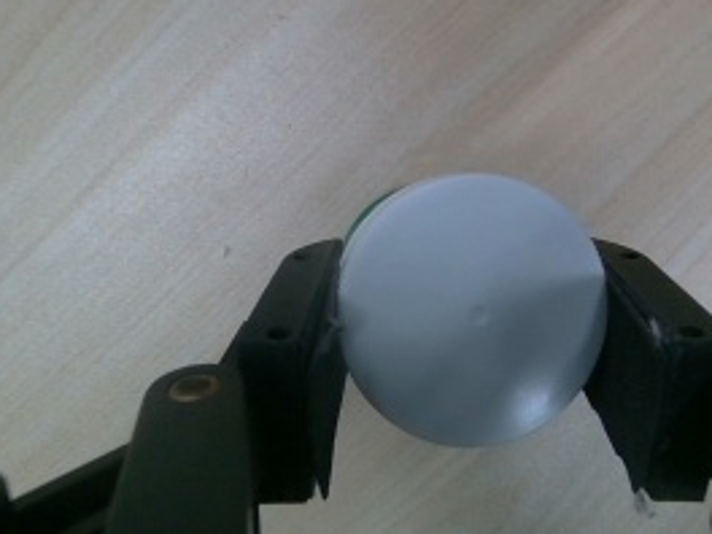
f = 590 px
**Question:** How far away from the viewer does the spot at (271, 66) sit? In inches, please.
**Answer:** 5.2 in

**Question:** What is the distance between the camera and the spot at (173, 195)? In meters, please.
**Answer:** 0.134 m

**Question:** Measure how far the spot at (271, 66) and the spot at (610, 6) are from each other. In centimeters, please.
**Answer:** 8.1 cm

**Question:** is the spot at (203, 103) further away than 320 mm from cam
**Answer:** no

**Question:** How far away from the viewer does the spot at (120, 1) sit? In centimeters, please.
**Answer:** 12.8 cm

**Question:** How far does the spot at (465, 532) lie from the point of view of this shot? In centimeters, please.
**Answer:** 14.8 cm

